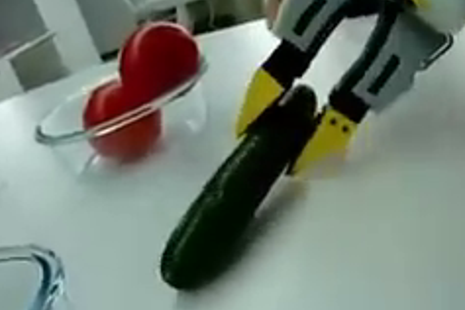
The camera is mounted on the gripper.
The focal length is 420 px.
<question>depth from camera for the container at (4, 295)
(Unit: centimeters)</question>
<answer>27.1 centimeters, roughly.</answer>
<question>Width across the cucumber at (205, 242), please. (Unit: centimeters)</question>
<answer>My estimate is 3.1 centimeters.</answer>
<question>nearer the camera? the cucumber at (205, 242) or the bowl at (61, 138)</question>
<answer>The cucumber.</answer>
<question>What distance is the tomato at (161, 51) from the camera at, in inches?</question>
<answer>Roughly 12.3 inches from the viewpoint.</answer>
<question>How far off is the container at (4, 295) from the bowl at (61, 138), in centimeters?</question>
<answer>Roughly 12.4 centimeters.</answer>
